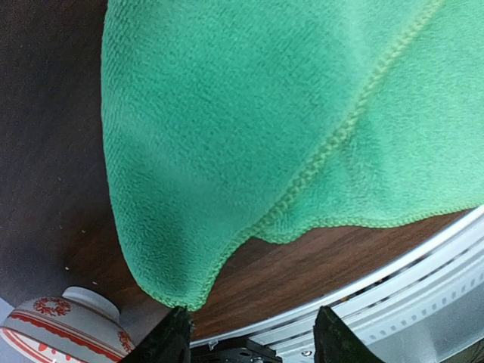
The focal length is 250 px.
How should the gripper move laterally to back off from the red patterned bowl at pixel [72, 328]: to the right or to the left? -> right
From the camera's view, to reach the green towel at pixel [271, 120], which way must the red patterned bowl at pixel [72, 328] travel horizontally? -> right
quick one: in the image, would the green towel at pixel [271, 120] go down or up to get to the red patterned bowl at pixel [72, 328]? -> down
